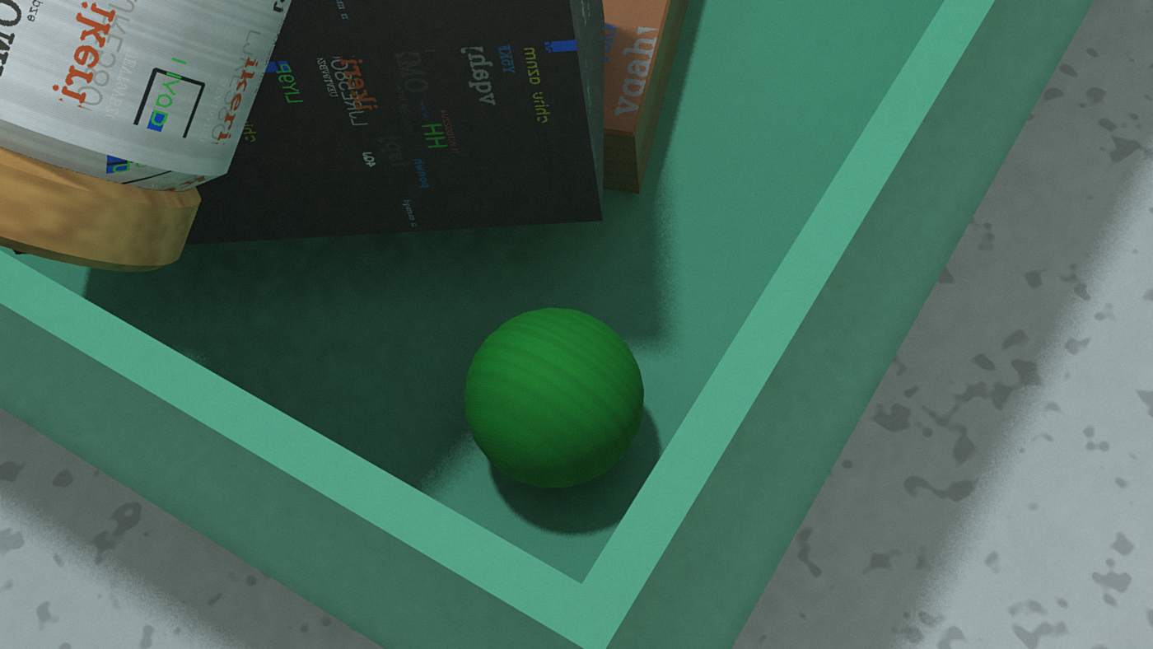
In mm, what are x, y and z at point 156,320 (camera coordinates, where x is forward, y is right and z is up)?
(335, -107, 1)

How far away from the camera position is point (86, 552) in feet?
1.014

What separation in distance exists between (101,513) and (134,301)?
5.6 cm

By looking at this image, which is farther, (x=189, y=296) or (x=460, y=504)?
(x=189, y=296)

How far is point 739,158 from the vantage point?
13.51 inches

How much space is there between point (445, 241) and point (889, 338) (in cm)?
11.6

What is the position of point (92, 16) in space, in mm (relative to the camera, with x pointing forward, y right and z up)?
(199, -73, 47)

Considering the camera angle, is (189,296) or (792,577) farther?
(189,296)

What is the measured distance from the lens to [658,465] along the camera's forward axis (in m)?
0.178

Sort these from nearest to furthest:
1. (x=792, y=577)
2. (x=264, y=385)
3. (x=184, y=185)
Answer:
(x=184, y=185), (x=792, y=577), (x=264, y=385)

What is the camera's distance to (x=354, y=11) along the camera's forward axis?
248mm

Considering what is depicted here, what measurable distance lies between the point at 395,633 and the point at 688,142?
0.505 ft

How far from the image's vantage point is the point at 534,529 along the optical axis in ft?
0.981

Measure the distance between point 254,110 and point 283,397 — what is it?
80 mm

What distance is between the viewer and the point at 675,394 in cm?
31.2

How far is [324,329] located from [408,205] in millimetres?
51

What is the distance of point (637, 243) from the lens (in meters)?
0.333

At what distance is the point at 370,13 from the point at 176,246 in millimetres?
57

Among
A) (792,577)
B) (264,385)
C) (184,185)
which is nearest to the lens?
(184,185)

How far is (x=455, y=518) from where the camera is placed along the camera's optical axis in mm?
177

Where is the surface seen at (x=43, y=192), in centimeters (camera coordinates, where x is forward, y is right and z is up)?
(20.7, -8.4, 2.1)

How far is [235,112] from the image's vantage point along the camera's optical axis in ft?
0.744
